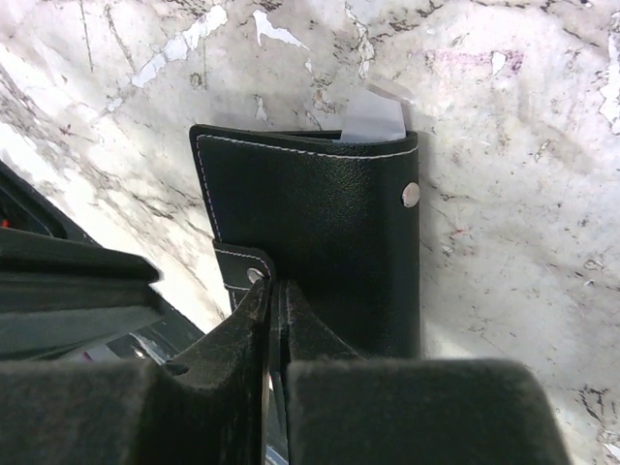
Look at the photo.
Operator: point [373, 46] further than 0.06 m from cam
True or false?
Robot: True.
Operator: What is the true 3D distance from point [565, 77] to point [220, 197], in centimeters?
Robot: 10.4 cm.
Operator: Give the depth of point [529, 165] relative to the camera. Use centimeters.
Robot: 10.3 cm.
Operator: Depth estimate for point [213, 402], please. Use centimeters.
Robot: 4.8 cm.
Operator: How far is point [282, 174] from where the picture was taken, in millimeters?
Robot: 126 mm.
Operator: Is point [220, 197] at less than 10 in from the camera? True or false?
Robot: True.
